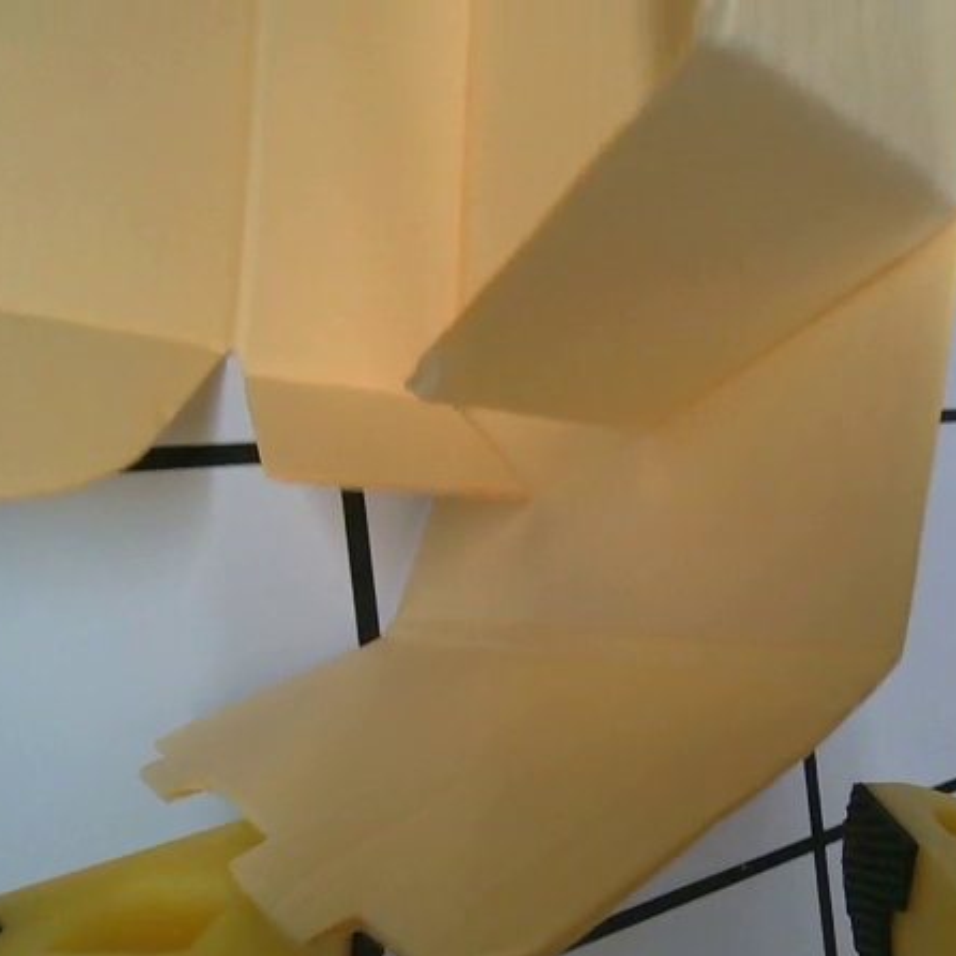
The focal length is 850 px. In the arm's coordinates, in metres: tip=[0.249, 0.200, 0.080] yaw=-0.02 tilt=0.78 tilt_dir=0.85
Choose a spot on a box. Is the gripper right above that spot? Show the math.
Box: at (346, 193)
Going straight down, the gripper lands at: (411, 755)
Gap right in the picture: about -0.015 m
Gap up in the picture: about 0.100 m
Picture right, in the arm's axes = (cos(yaw), sin(yaw)) = (cos(-0.02), sin(-0.02)) = (1.000, -0.020)
Picture up, in the arm's axes = (-sin(yaw), cos(yaw)) = (0.020, 1.000)
Move = gap right * picture right + gap up * picture up = -0.015 * (1.000, -0.020) + 0.100 * (0.020, 1.000) = (-0.013, 0.100) m
Goal = tip + move = (0.249, 0.200) + (-0.013, 0.100) = (0.236, 0.300) m
Distance to move = sqrt((-0.013)^2 + 0.100^2) = 0.101 m
Lined up (within 0.02 m)? 0.101 >= 0.02, so no
